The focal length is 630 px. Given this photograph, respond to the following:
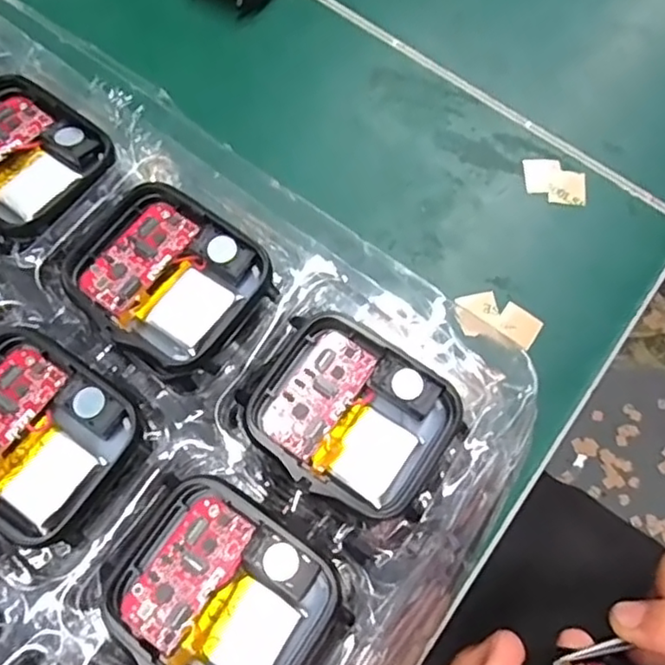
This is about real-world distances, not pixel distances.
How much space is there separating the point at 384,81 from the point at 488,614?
23.8 centimetres

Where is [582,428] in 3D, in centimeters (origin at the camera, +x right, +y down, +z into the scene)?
(38.6, 14.8, 97.1)

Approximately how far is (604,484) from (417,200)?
0.835 meters

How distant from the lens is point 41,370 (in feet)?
0.478

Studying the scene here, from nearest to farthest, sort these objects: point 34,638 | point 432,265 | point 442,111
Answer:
1. point 34,638
2. point 432,265
3. point 442,111

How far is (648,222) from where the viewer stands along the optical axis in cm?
24.9

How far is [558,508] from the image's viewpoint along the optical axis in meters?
0.298

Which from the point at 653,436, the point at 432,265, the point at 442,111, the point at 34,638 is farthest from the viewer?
the point at 653,436

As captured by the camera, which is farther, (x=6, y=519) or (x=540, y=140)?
(x=540, y=140)

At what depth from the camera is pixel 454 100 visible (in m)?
0.263

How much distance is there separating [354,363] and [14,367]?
0.079 meters

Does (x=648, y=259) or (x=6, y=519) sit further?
(x=648, y=259)

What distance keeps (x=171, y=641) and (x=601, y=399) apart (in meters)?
0.979

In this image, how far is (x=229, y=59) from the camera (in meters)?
0.267

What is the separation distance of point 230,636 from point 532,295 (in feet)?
0.540

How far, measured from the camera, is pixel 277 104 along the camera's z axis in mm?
260

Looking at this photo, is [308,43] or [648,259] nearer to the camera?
[648,259]

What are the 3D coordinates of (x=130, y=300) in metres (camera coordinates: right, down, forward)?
(-0.048, -0.008, 0.148)

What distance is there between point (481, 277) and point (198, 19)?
16.7cm

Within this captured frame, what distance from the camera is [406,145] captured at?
255 mm

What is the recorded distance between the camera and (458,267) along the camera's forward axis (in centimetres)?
23.8

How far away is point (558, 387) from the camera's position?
0.740 ft

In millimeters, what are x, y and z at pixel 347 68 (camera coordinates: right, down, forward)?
(6, -112, 268)
